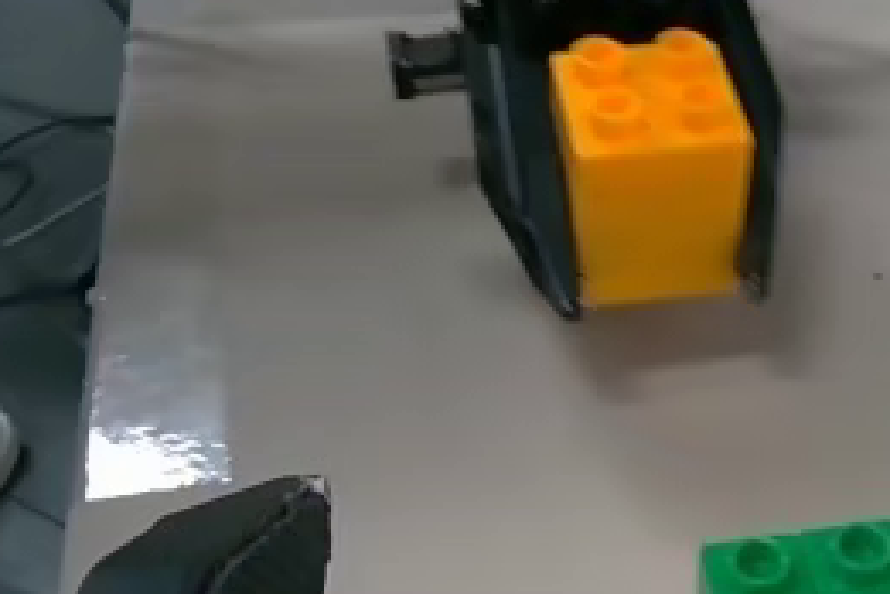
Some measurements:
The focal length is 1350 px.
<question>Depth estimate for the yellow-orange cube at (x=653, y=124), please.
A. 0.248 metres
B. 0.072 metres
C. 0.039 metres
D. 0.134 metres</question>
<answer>A. 0.248 metres</answer>
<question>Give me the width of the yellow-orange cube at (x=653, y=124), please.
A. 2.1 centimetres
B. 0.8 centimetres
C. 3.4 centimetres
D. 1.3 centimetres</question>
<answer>C. 3.4 centimetres</answer>
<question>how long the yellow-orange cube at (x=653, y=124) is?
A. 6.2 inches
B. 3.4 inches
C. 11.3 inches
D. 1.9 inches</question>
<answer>D. 1.9 inches</answer>
